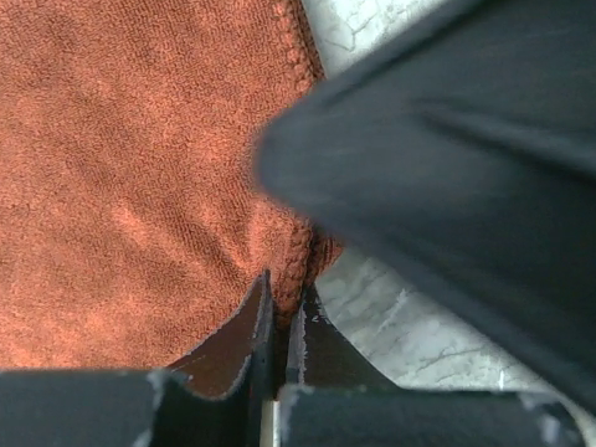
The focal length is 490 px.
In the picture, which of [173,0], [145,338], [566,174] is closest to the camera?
[566,174]

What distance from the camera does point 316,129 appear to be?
0.280 feet

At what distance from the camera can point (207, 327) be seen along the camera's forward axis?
0.175 metres

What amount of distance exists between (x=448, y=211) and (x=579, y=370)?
2.7cm

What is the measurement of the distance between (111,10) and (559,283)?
0.148 metres

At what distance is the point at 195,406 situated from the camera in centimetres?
4.2

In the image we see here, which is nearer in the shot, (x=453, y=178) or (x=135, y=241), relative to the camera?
(x=453, y=178)

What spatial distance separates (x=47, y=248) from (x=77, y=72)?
0.062 meters

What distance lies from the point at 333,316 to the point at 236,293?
1.46 inches

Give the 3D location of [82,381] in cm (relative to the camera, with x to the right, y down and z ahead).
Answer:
(-1.5, 1.1, 3.4)

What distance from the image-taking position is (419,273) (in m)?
0.071

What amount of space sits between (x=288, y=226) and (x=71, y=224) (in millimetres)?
77

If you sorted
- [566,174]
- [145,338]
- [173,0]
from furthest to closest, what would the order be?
[145,338] > [173,0] > [566,174]

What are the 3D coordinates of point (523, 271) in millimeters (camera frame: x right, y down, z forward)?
(30, 6, 63)

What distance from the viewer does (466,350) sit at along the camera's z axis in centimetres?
18.0

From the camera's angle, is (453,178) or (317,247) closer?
(453,178)

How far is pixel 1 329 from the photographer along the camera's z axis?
0.591 ft

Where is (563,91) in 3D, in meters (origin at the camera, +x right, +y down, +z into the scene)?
(0.034, -0.017, 0.061)

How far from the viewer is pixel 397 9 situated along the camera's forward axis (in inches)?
6.04

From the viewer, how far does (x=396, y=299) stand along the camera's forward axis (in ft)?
0.580

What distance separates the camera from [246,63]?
15.4cm

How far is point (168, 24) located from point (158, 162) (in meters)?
0.043
